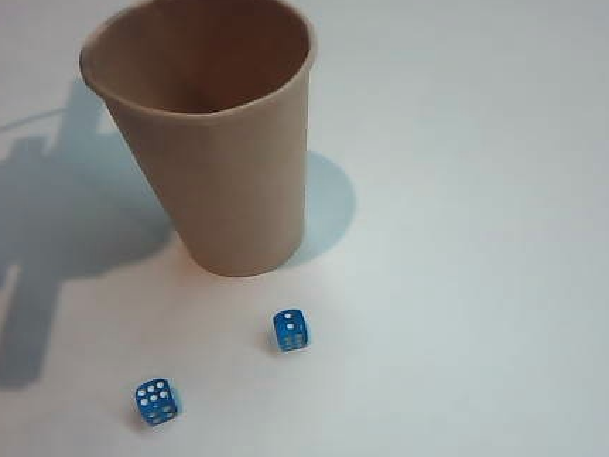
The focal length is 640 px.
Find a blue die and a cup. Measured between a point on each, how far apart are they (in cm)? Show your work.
Blue die: pixel (290, 324), depth ≈ 24.2 cm
Cup: pixel (198, 72), depth ≈ 25.5 cm
Offset across the image ≈ 10.5 cm
Depth offset = 25.5 - 24.2 = 1.3 cm
Straight-line distance = sqrt(offset across the image^2 + depth offset^2) = sqrt(10.5^2 + 1.3^2) = 10.6 cm
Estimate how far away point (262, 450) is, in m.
0.225
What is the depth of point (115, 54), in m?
0.225
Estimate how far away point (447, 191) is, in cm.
29.8
